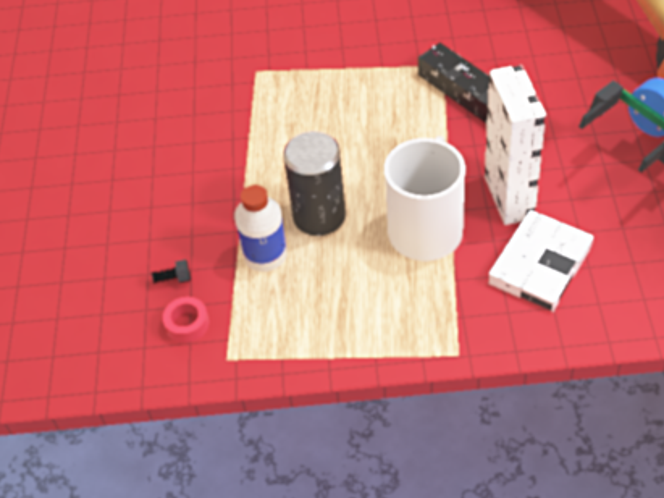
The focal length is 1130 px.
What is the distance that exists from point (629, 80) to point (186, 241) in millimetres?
620

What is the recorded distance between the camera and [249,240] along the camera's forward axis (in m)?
1.29

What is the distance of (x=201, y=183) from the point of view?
1.43 metres

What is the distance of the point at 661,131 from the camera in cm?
133.9

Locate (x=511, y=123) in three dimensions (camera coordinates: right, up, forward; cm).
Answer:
(19.5, 13.6, 122.0)

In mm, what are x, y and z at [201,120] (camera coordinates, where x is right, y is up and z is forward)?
(-173, 170, 1495)

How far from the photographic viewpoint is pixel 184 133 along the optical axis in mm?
1483

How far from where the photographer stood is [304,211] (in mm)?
1324

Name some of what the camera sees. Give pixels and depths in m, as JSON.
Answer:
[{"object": "can", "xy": [315, 183], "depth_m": 1.280}, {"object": "box", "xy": [540, 261], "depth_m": 1.292}, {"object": "mug", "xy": [425, 217], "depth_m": 1.266}]

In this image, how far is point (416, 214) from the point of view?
49.74 inches

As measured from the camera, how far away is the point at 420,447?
1974mm

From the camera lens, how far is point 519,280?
127.8 cm
